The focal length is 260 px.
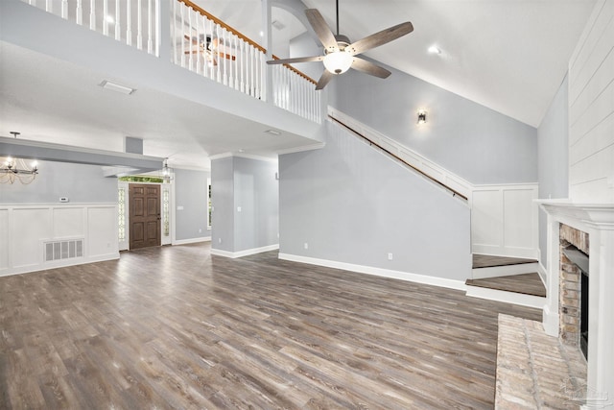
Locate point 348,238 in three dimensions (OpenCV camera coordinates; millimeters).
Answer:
(834, 671, 5211)

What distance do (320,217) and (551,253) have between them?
3.69 m

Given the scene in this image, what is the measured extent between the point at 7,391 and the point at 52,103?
9.60ft

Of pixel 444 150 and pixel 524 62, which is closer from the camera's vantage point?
pixel 524 62

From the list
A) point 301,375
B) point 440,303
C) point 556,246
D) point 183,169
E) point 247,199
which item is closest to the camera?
point 301,375

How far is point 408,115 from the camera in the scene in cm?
564

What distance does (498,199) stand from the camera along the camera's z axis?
186 inches

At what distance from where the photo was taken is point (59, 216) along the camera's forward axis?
19.2 ft

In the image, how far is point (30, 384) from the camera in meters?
2.04

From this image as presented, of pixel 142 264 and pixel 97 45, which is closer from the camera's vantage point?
pixel 97 45

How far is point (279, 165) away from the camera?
630 centimetres

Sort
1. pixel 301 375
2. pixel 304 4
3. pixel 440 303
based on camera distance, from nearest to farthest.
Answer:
pixel 301 375 < pixel 440 303 < pixel 304 4

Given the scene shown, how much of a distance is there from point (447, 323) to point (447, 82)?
3.99 m

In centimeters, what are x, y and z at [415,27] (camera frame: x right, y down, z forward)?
(146, -238, 349)

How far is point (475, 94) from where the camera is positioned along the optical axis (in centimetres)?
444

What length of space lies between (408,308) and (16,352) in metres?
4.16

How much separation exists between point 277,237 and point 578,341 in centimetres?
628

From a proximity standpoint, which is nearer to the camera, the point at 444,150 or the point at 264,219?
the point at 444,150

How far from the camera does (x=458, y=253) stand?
4066 mm

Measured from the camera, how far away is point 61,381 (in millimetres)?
2070

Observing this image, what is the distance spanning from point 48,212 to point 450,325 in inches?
310

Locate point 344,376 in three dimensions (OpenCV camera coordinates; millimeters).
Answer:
(303, 1371, 2082)

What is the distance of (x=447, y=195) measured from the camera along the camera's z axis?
415 cm
